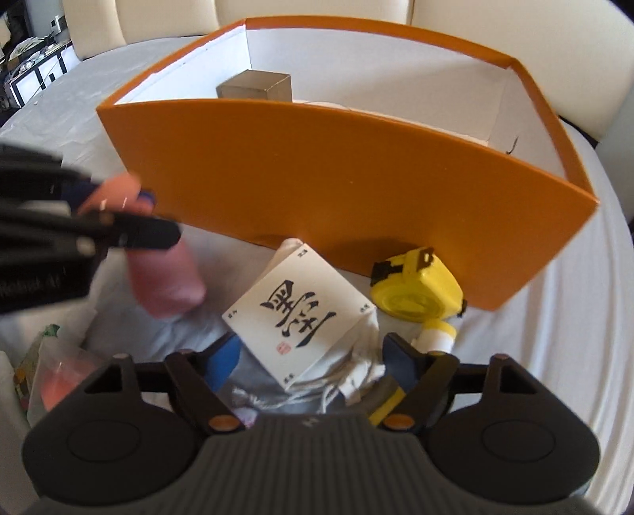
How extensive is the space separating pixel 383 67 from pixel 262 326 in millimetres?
279

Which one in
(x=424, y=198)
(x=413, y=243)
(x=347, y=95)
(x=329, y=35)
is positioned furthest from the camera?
(x=347, y=95)

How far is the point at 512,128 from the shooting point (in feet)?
0.614

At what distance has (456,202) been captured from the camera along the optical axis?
0.422ft

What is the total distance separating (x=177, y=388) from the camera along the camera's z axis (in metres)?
0.070

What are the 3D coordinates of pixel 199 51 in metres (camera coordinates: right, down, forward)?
(-0.106, -0.203, 0.209)

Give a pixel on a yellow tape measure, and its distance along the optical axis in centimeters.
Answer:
(416,289), 15.4 centimeters

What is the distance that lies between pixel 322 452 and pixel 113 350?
0.634 ft

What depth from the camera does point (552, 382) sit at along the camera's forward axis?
5.83 inches

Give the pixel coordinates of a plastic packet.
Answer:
[52, 369]

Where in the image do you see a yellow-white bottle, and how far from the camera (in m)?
(436,337), 0.155 m

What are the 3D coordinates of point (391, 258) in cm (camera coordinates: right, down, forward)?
(4.5, -0.6, 16.5)

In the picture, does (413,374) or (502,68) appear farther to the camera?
(502,68)

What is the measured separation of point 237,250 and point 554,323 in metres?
0.254

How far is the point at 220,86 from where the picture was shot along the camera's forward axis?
0.253 metres

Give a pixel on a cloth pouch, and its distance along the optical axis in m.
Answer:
(349, 372), 0.146 m

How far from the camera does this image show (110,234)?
0.098 metres

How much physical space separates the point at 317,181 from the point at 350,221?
0.103ft

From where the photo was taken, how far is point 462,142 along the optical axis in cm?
10.2

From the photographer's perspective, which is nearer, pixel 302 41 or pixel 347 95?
pixel 302 41

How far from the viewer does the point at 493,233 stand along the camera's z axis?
0.431 feet
